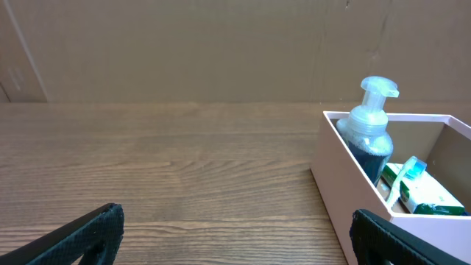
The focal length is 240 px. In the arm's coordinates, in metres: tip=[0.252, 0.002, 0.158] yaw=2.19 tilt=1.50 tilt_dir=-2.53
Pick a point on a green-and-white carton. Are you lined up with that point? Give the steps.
Green-and-white carton: at (427, 199)
Where the gripper would land if lowered straight down: below the image
Offset right in the image ~ 0.244 m
Offset up in the image ~ 0.149 m
Image right, in the arm's axes = (cos(yaw), sin(yaw)) = (cos(2.19), sin(2.19)) = (-0.580, 0.814)
Image up, in the arm's axes = (-sin(yaw), cos(yaw)) = (-0.814, -0.580)
Move = offset right * image right + offset up * image up = 0.244 * (-0.580, 0.814) + 0.149 * (-0.814, -0.580) = (-0.263, 0.112) m
Target = tip + move = (0.252, 0.002) + (-0.263, 0.112) = (-0.011, 0.114) m
Length of the move = sqrt((-0.263)**2 + 0.112**2) = 0.286 m
Lined up (within 0.02 m)? 0.286 >= 0.02, so no
